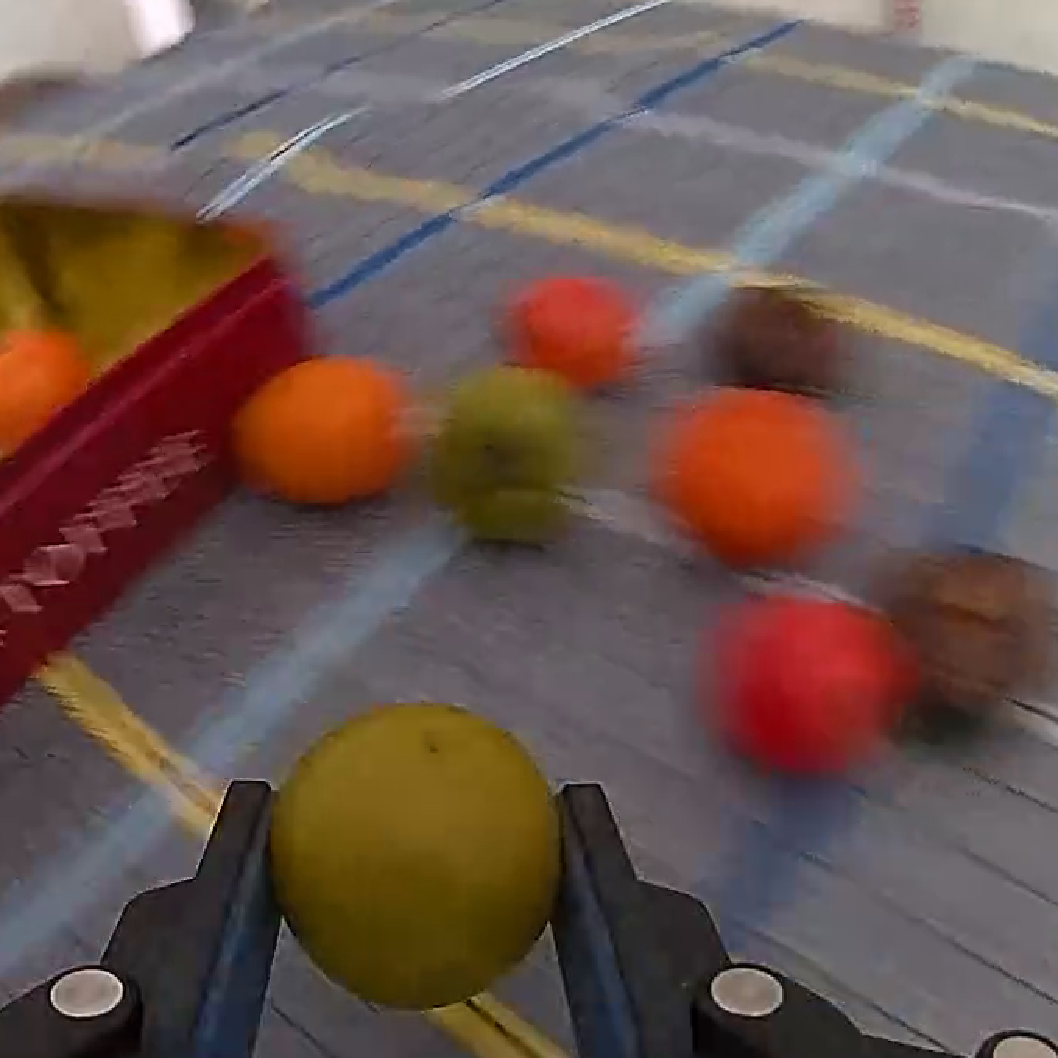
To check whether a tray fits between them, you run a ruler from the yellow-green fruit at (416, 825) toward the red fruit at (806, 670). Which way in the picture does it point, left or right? right
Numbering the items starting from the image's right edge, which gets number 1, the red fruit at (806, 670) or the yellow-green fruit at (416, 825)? the red fruit
